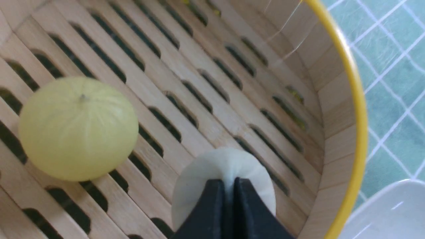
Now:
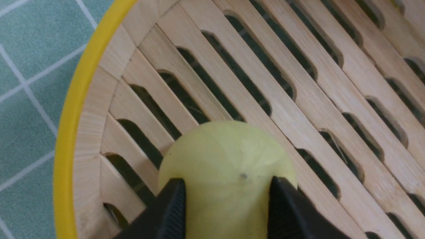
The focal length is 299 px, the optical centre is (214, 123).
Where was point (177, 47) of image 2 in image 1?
[48, 33]
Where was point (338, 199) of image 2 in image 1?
[180, 142]
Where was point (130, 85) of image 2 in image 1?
[7, 60]
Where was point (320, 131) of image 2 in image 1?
[165, 94]
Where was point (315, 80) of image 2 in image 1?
[159, 58]
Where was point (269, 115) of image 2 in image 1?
[124, 82]
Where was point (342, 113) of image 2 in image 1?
[181, 80]
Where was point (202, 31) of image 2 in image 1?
[68, 22]
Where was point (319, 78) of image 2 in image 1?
[162, 56]
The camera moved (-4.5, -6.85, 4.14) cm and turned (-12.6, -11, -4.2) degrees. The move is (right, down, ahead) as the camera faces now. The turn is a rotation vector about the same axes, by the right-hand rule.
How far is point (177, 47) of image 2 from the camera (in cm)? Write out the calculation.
Same point in image 1: (48, 33)
Lens distortion: small
Corrected for the turn = (48, 33) rotated by (12.6, 11, 4.2) degrees = (114, -44)
Disparity in y = -44 - 47 = -91 px
Pixels from centre = -44 - 123 = -167 px
Depth = (focal length * move down - pixels from centre * move ahead) / disparity = (299 * (-6.85) - (-167) * 4.14) / (-91) = (-2048.15 - (-691.38)) / (-91) = -1356.77 / (-91) = 14.9 cm
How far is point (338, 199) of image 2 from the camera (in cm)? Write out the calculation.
Same point in image 1: (180, 142)
Lens distortion: small
Corrected for the turn = (180, 142) rotated by (12.6, 11, 4.2) degrees = (239, 75)
Disparity in y = 75 - 199 = -124 px
Pixels from centre = 75 - 123 = -48 px
Depth = (focal length * move down - pixels from centre * move ahead) / disparity = (299 * (-6.85) - (-48) * 4.14) / (-124) = (-2048.15 - (-198.72)) / (-124) = -1849.43 / (-124) = 14.9 cm
